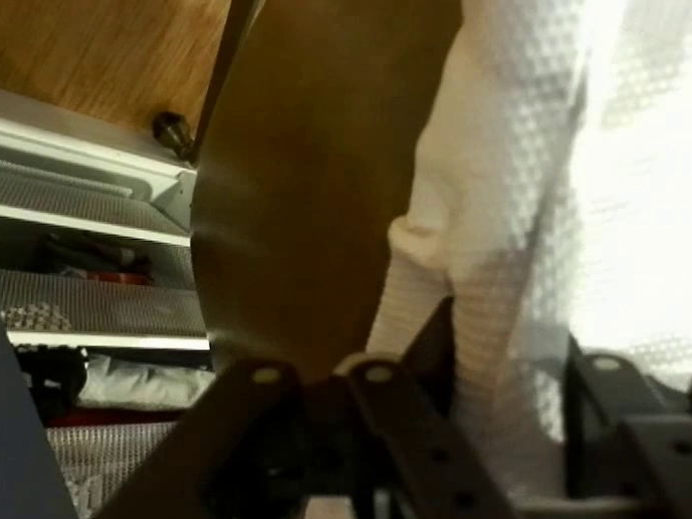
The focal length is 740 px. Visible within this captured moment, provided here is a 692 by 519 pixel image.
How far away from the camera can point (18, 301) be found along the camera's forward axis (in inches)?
25.85

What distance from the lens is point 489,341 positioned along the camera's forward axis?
136mm

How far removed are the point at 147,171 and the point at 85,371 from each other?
1.252ft

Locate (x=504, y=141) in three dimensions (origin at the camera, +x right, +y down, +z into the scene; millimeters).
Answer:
(29, -22, 134)

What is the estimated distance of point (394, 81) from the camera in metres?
0.37

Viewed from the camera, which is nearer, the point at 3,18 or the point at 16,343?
the point at 16,343

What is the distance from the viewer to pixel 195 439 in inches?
4.34

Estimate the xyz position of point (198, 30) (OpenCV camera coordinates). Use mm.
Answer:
(-197, -306, 982)

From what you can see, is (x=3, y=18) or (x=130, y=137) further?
(x=130, y=137)

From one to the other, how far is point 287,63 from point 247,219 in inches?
3.99

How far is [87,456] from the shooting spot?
63.0 cm

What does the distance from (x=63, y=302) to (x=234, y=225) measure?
28.1 cm

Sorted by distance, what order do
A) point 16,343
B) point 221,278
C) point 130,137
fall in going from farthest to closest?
point 130,137 > point 16,343 > point 221,278

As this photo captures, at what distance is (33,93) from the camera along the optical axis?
92.0 cm

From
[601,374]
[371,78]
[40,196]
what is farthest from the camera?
[40,196]

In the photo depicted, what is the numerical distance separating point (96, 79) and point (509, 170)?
0.92m

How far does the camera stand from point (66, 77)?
0.93m

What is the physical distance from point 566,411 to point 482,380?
16mm

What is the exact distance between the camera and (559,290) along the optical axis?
0.13m

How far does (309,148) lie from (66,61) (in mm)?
625

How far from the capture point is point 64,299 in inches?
27.52

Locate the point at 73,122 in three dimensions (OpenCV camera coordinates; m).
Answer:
(-0.348, -0.175, 0.945)

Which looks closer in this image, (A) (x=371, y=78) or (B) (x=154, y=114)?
(A) (x=371, y=78)
